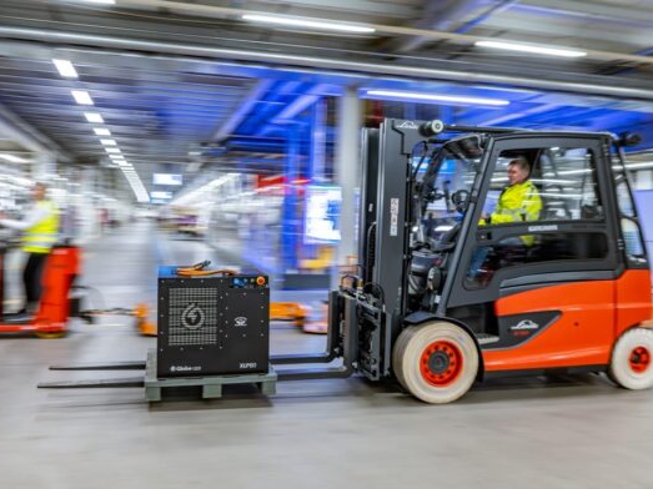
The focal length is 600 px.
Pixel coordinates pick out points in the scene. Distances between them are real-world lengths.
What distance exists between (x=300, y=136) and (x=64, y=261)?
28.0 ft

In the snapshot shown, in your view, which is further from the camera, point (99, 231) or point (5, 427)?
point (99, 231)

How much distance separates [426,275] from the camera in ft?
16.3

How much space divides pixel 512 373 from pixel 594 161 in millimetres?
1847

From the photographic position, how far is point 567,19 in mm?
8142

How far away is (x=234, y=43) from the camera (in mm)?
7944

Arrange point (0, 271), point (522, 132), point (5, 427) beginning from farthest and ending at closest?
point (0, 271)
point (522, 132)
point (5, 427)

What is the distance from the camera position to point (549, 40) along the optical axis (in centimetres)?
883

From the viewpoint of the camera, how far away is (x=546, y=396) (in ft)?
16.2

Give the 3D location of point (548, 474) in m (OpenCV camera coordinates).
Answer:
(1.26, 1.30, 3.40)

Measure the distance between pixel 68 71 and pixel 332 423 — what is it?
8.50 meters

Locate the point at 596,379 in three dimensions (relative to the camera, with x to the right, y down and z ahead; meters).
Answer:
(2.45, 1.23, 5.46)

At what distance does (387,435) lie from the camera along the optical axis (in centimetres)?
392

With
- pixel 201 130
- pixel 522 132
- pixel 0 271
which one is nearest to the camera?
pixel 522 132

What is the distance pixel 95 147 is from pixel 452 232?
21.8 meters

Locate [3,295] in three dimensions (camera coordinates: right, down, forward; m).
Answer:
(-3.70, 0.58, 6.82)

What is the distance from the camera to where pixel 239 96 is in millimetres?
11839

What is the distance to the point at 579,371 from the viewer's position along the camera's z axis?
193 inches

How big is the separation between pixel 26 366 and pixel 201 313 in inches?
91.9

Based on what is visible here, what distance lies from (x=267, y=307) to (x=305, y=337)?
117 inches

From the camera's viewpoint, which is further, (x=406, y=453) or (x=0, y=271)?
(x=0, y=271)

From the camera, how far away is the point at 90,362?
5.89 metres
